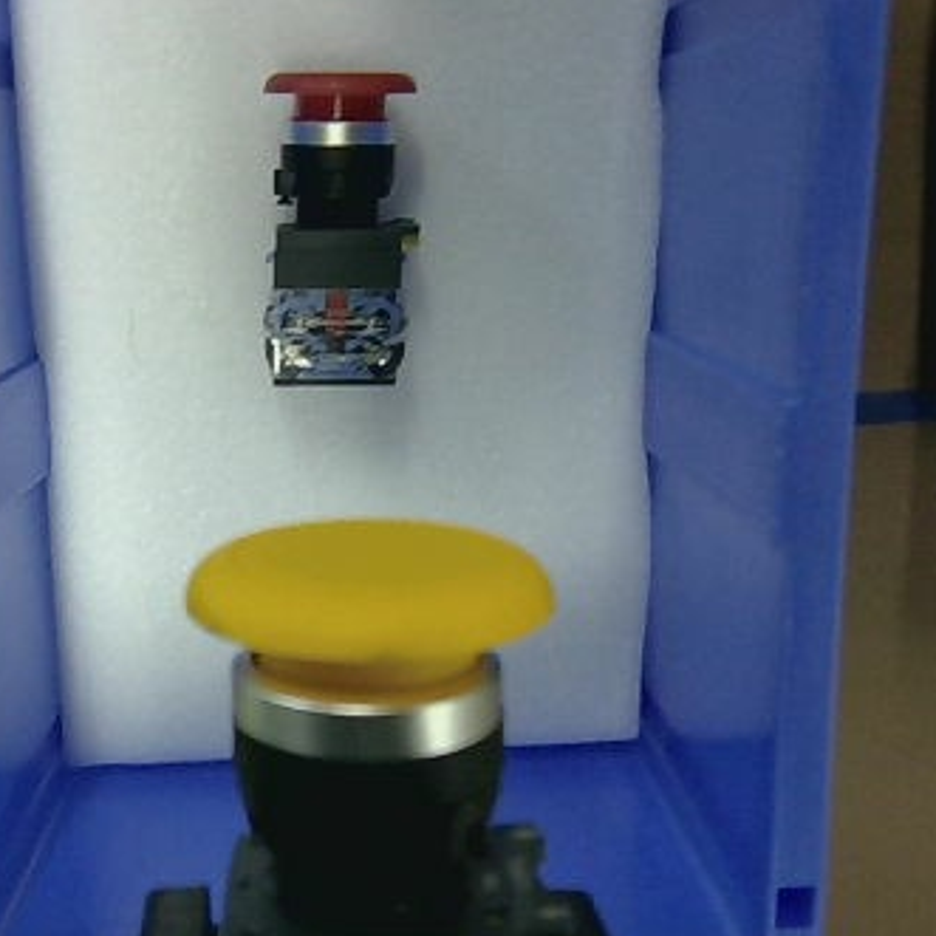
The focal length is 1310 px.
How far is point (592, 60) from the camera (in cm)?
34.5
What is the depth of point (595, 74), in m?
0.35
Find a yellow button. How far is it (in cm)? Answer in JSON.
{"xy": [349, 609], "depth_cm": 13.7}
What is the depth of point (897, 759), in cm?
42.3
